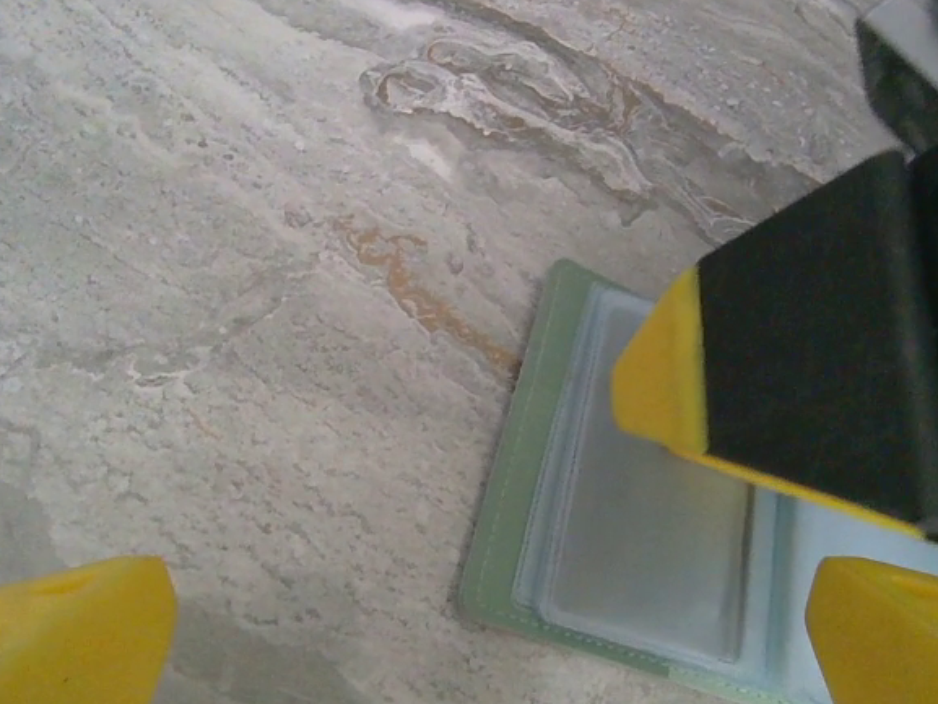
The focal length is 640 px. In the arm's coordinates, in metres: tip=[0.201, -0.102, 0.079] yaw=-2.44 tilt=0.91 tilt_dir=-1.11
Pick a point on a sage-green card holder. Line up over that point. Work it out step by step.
Sage-green card holder: at (512, 499)
Going straight down, the gripper lands at: (407, 613)
Error right in the picture ≈ 0.025 m
Error up in the picture ≈ 0.028 m
Picture right, in the arm's axes = (cos(yaw), sin(yaw)) = (cos(-2.44), sin(-2.44)) = (-0.764, -0.645)
Picture up, in the arm's axes = (-sin(yaw), cos(yaw)) = (0.645, -0.764)
Move = error right × picture right + error up × picture up = 0.025 × (-0.764, -0.645) + 0.028 × (0.645, -0.764) = (-0.001, -0.038) m
New position = tip + move = (0.201, -0.102) + (-0.001, -0.038) = (0.200, -0.140) m
Distance to move = √((-0.001)² + (-0.038)²) = 0.038 m
Lined up already (within 0.02 m)? 0.038 ≥ 0.02, so no
